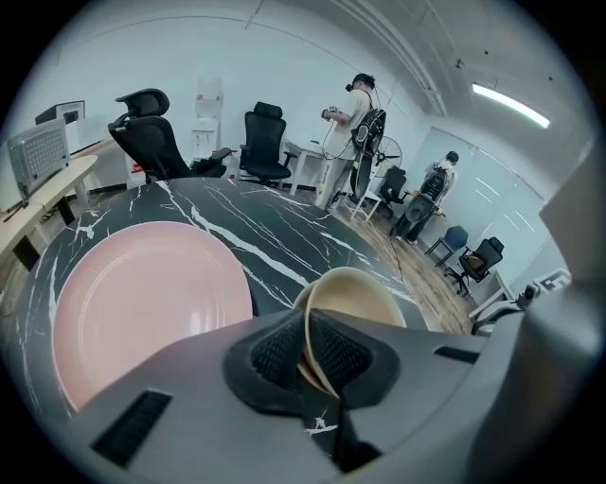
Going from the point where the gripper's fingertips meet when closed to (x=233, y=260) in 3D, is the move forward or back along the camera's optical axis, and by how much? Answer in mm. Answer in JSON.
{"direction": "forward", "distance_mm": 46}

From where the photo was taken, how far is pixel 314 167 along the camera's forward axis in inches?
85.86

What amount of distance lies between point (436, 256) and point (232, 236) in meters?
3.509

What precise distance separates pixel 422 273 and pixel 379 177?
2.110m

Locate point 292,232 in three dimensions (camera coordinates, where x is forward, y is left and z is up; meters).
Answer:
(0.284, 0.023, 0.019)

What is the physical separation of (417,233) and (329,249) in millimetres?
2855

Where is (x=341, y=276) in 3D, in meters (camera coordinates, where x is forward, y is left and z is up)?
(0.134, -0.037, -0.034)

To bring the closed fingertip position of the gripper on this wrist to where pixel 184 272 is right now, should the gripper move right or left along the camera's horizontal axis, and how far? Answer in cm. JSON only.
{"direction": "left", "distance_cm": 15.7}

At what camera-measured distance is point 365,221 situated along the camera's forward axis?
89.07 inches

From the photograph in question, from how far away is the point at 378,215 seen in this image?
2.777m

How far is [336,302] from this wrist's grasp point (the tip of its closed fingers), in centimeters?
3.9

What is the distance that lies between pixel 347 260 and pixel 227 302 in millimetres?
216

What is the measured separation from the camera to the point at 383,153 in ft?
7.080

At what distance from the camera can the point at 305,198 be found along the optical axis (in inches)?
84.98

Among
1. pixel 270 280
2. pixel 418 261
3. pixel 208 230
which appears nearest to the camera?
pixel 270 280

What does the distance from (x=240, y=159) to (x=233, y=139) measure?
411 mm

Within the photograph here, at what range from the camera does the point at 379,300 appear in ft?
0.446

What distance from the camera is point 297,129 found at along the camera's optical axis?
5.367 feet

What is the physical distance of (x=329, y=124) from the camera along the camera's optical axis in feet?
5.631

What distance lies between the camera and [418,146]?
2458 millimetres

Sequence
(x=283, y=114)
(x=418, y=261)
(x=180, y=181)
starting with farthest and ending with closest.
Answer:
(x=418, y=261) → (x=283, y=114) → (x=180, y=181)

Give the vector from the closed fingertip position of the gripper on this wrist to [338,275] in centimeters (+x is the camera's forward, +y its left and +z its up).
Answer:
(2.2, -2.5, 2.1)

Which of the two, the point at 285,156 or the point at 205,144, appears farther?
the point at 285,156

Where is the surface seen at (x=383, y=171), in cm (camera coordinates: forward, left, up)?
(269.5, -175.3, 153.1)

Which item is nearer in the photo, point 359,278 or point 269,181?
point 359,278

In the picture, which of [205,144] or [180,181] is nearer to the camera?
[180,181]

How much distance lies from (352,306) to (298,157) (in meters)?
1.676
